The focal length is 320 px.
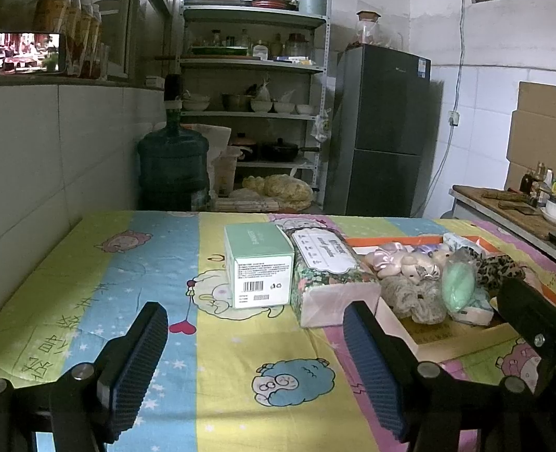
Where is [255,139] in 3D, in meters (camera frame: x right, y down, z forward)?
(-0.165, -0.637, 2.300)

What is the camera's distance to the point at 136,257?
422mm

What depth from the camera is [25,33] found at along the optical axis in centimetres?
29.2

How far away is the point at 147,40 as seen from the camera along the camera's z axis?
1.50m

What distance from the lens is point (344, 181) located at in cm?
221.4

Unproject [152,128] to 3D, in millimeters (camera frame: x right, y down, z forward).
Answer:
(-563, -441, 1313)

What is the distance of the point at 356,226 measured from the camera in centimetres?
59.9

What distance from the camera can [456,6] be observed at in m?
1.68

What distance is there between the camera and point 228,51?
1.86m

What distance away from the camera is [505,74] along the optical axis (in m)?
1.42

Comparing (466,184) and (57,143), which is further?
(466,184)

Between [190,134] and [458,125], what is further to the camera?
[458,125]

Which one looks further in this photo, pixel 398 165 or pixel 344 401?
pixel 398 165

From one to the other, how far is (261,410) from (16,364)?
0.761 ft

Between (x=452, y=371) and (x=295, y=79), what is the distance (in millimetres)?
2302

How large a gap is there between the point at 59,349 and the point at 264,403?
0.20m

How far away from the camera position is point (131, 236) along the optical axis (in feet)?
1.58

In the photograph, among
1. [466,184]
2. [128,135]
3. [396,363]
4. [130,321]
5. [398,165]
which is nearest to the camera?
[396,363]

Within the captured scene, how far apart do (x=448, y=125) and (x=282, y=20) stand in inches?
56.12

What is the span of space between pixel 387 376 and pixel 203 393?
20.1cm

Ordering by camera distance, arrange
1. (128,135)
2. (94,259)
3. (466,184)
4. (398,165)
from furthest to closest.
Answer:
1. (398,165)
2. (466,184)
3. (128,135)
4. (94,259)

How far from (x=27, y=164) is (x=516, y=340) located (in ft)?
2.26

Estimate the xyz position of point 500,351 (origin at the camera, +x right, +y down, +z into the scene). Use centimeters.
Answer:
(25.5, 14.2, 27.8)
